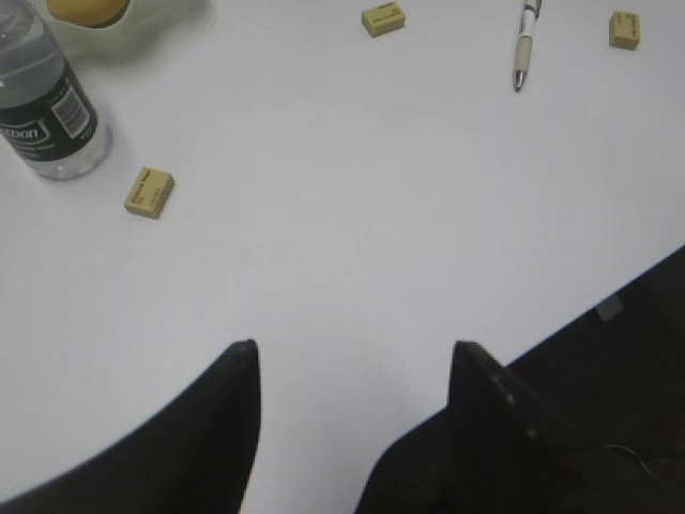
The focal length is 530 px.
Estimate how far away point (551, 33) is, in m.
0.46
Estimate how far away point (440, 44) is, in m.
0.45
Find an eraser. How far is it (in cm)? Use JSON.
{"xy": [151, 193], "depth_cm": 36.0}
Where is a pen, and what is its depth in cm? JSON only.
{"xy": [524, 44], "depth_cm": 44.6}
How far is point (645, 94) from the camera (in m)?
0.43
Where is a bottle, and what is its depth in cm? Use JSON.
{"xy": [43, 107], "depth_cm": 31.8}
